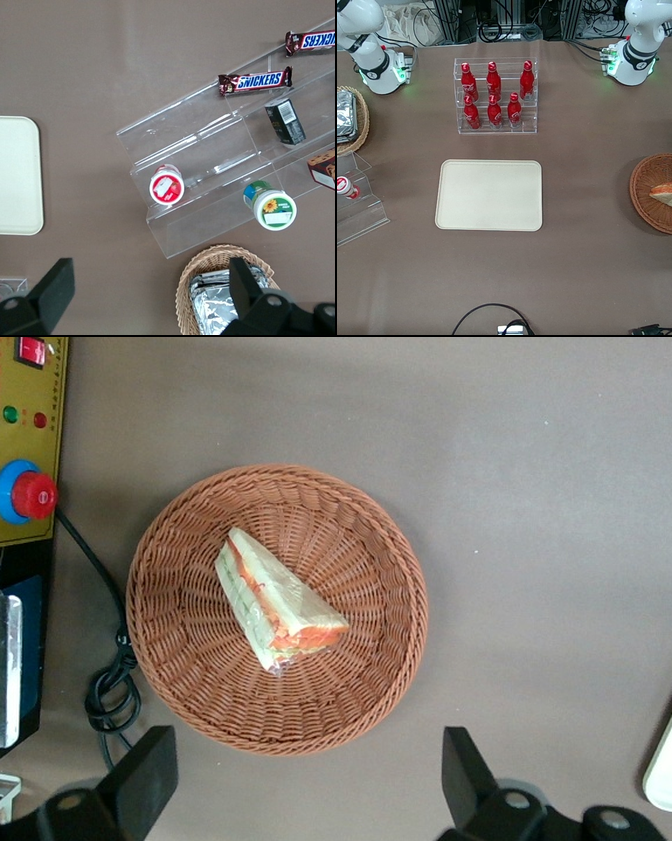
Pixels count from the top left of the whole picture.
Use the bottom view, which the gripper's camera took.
distance from camera to point (603, 765): 52 cm.
closer to viewer the red emergency button at (32, 495) vs point (225, 746): The red emergency button at (32, 495).
farthest of the basket at (367, 689) and the wrapped sandwich at (276, 601): The basket.
point (226, 370) z distance from camera: 44 cm.
camera proximity point (92, 433) vs point (191, 824): Point (92, 433).
distance between the wrapped sandwich at (276, 601) and point (225, 746): 25 cm.
point (129, 647) observed depth: 49 cm.
measured distance the red emergency button at (32, 495) to the basket at (367, 689): 36 cm.
